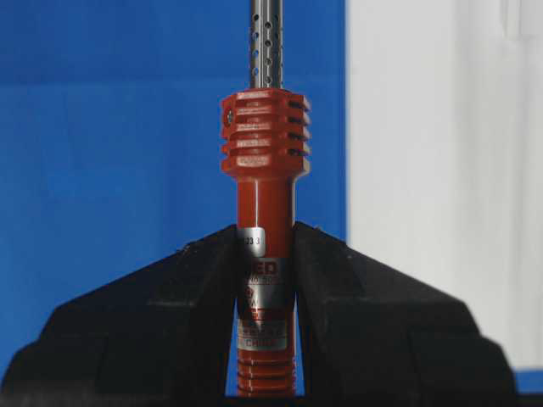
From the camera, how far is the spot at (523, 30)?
About 331 millimetres
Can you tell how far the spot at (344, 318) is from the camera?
About 82 millimetres
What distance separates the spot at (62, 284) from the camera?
About 367 millimetres
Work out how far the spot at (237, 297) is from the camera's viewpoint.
About 153 millimetres
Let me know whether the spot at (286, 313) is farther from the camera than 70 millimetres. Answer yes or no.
Yes
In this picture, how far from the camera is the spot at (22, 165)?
About 348 millimetres
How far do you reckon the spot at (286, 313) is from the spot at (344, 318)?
About 70 millimetres
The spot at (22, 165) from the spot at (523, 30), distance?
About 320 millimetres
